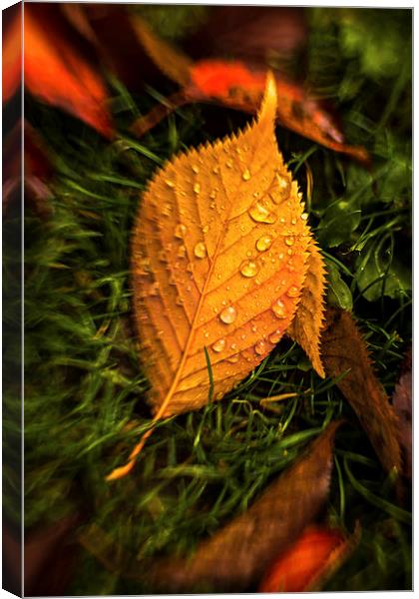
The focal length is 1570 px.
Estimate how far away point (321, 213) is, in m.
0.43
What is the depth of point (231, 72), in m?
0.42
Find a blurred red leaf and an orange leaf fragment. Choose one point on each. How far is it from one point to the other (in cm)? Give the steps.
Blurred red leaf: pixel (239, 93), depth ≈ 42.1 cm
Orange leaf fragment: pixel (218, 265), depth ≈ 42.0 cm
Offset across the image ≈ 4.6 cm
Depth offset = 42.1 - 42.0 = 0.1 cm
Total distance = √(offset across the image² + depth offset²) = √(4.6² + 0.1²) = 4.6 cm
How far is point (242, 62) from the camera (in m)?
0.42
